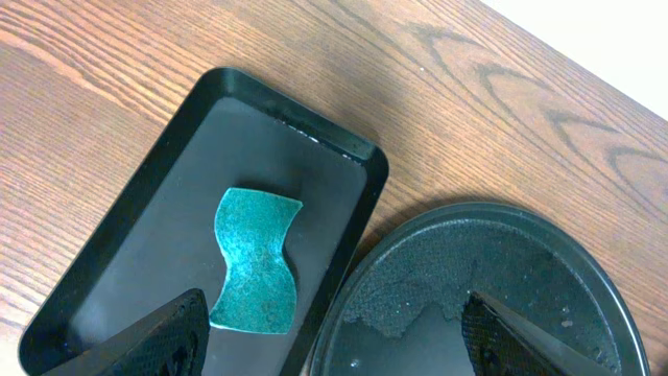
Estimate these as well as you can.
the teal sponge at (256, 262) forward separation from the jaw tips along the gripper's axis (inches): 6.0
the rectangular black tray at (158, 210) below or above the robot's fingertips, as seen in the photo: above
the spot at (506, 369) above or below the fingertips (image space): below
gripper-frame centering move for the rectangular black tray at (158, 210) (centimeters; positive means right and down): [-15.7, 7.6]
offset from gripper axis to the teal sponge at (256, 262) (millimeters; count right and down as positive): [-66, 106]
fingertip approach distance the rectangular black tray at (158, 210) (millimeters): 187
